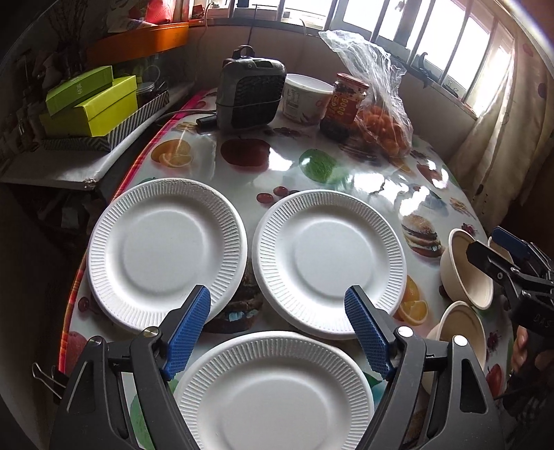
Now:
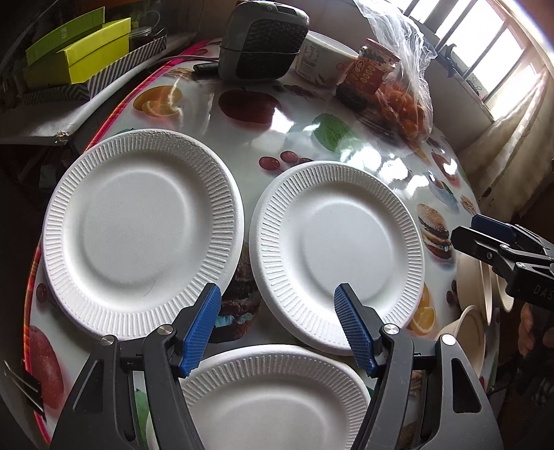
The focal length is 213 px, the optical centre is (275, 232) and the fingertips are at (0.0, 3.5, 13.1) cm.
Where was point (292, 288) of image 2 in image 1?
[288, 288]
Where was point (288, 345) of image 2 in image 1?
[287, 331]
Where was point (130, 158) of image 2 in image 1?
[155, 201]
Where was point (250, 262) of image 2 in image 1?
[253, 272]
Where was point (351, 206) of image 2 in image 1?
[334, 223]
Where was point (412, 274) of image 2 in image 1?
[394, 274]
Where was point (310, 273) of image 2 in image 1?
[302, 277]
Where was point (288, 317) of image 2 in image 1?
[287, 312]
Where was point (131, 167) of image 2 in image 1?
[157, 208]
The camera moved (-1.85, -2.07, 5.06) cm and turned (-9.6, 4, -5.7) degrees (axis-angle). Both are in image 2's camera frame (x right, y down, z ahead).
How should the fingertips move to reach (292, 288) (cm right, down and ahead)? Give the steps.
Match in image 1: (288, 288)
Lens distortion: small
Without the rotation = (288, 288) rotated by (9.6, -4, 5.7) degrees = (269, 251)
Disparity in y = 251 − 288 = -37 px
Pixels from centre = 251 − 232 = 19 px
Depth = (focal length × move down − pixels from centre × move ahead) ÷ disparity = (213 × (-2.07) − 19 × 5.06) ÷ (-37) = (-440.91 − 96.14) ÷ (-37) = -537.05 ÷ (-37) = 14.5 cm
Right of the camera = (x − centre x) × depth ÷ focal length = (292 − 275) × 14.5 ÷ 213 = 1.2 cm
Down from the camera = (y − centre y) × depth ÷ focal length = (288 − 232) × 14.5 ÷ 213 = 3.8 cm
Offset = (right, down, depth) − fingertips = (1.2, 3.8, 14.5) − (0.0, 3.5, 13.1) = (1.2, 0.3, 1.4) cm
Would the fingertips close on that exact spot? maybe
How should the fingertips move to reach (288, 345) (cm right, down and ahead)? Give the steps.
Match in image 1: (287, 331)
Lens distortion: large, but it has little effect on this depth
Without the rotation = (287, 331) rotated by (9.6, -4, 5.7) degrees = (264, 290)
Disparity in y = 290 − 345 = -55 px
Pixels from centre = 290 − 232 = 58 px
Depth = (focal length × move down − pixels from centre × move ahead) ÷ disparity = (213 × (-2.07) − 58 × 5.06) ÷ (-55) = (-440.91 − 293.48) ÷ (-55) = -734.39 ÷ (-55) = 13.4 cm
Right of the camera ≈ 0.9 cm
Down from the camera ≈ 8.0 cm
Offset = (right, down, depth) − fingertips = (0.9, 8.0, 13.4) − (0.0, 3.5, 13.1) = (0.9, 4.5, 0.3) cm
Would the fingertips close on that exact spot? no
